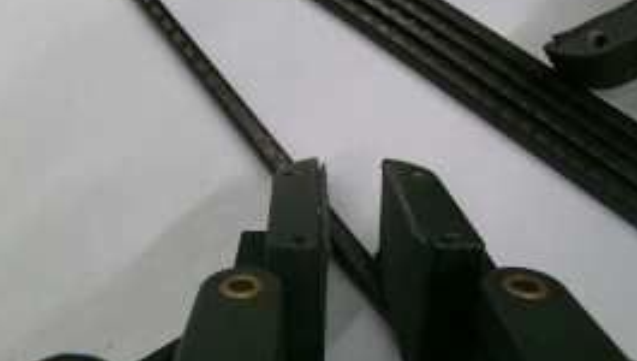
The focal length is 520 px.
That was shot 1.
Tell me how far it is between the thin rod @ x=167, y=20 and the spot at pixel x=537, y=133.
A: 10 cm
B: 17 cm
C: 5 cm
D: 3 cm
A
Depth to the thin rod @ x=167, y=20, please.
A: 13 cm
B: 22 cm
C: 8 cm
A
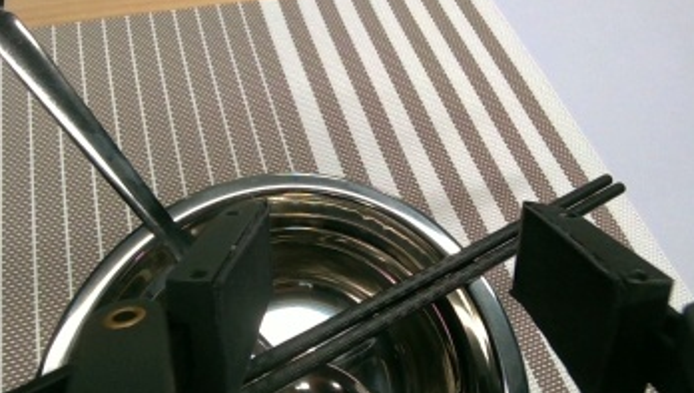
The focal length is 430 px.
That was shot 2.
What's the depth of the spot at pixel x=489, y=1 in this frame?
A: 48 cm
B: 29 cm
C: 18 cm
B
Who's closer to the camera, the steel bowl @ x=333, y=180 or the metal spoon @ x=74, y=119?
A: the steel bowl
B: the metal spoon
B
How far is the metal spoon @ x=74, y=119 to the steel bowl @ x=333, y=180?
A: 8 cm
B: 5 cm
A
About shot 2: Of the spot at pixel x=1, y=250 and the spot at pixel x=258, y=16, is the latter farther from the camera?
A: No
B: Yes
B
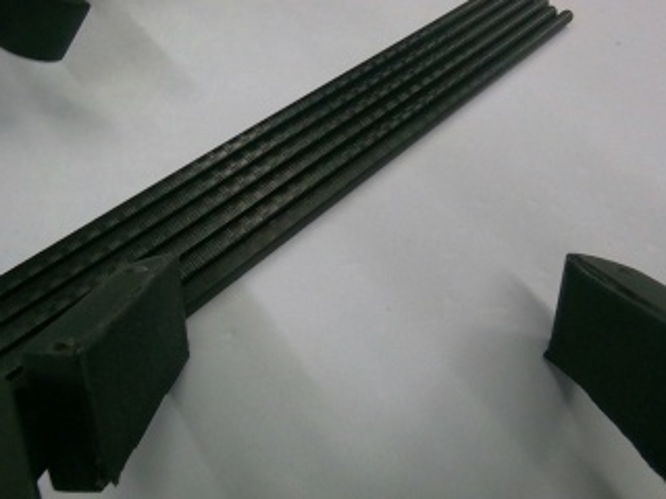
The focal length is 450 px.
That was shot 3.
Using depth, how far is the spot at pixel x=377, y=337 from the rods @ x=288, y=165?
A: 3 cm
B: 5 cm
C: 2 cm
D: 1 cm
B
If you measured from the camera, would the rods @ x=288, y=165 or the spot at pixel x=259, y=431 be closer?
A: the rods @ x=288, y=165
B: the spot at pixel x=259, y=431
B
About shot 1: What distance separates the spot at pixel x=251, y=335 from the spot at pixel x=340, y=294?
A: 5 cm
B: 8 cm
A
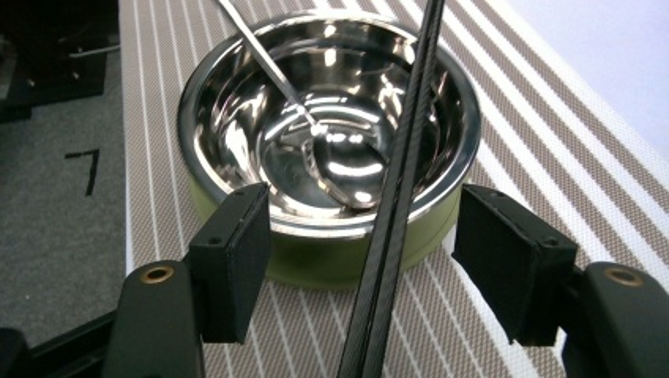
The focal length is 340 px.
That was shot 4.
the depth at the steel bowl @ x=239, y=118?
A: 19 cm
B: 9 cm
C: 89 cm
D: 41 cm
A
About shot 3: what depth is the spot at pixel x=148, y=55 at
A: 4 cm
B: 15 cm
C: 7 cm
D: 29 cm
B
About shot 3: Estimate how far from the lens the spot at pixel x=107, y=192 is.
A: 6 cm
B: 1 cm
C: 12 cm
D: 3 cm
C
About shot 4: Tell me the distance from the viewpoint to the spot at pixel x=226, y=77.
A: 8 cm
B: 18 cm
B
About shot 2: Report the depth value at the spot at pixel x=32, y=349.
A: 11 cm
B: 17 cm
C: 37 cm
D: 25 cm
B
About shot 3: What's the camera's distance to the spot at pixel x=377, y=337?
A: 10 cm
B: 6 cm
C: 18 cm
A
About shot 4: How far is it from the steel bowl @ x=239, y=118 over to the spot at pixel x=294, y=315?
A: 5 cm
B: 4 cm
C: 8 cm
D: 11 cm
D
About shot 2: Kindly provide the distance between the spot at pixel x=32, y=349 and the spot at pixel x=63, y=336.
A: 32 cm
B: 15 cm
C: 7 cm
C
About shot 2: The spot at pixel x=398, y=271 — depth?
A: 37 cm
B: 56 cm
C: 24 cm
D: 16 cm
D
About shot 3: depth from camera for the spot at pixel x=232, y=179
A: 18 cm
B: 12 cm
B
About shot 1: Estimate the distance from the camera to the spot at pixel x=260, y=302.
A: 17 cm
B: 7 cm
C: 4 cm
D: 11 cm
B
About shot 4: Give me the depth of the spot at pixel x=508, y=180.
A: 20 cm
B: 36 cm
A
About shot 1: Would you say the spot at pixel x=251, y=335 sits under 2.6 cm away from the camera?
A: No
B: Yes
A
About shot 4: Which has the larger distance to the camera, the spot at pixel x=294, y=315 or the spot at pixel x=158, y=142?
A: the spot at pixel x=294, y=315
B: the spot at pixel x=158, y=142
B
